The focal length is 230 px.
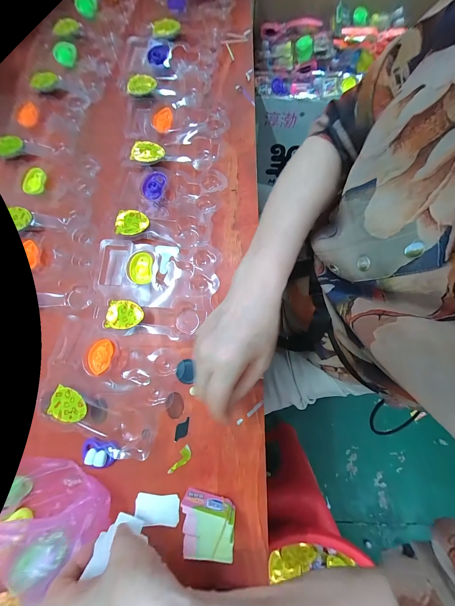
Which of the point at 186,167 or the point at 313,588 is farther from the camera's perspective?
the point at 186,167

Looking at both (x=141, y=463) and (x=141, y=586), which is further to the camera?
(x=141, y=463)

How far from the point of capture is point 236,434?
0.987 feet

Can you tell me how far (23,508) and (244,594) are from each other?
0.935ft

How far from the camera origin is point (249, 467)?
291mm

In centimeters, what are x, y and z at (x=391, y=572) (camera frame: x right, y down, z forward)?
(13.0, 21.3, 18.5)

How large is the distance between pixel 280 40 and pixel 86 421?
93.6 cm

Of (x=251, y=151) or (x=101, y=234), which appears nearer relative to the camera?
(x=101, y=234)

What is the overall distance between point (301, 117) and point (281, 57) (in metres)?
0.270

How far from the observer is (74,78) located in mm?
438

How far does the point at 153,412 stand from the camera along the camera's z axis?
0.308 metres

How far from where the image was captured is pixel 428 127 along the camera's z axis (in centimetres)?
16.4

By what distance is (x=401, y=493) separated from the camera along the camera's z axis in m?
0.835

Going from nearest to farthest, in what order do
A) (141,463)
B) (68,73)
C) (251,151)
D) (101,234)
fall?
(141,463)
(101,234)
(251,151)
(68,73)

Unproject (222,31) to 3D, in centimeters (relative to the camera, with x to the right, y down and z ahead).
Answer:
(-1.0, -54.2, 46.9)

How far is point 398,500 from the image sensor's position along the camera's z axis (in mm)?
831

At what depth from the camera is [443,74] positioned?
0.155m

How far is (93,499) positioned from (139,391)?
0.119m

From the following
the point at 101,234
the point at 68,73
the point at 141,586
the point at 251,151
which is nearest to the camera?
the point at 141,586

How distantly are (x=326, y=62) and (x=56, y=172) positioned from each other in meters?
0.676

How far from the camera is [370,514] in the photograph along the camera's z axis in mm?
852

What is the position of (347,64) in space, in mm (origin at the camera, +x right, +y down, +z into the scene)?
(298, -592, 583)

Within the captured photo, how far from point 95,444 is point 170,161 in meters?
0.417
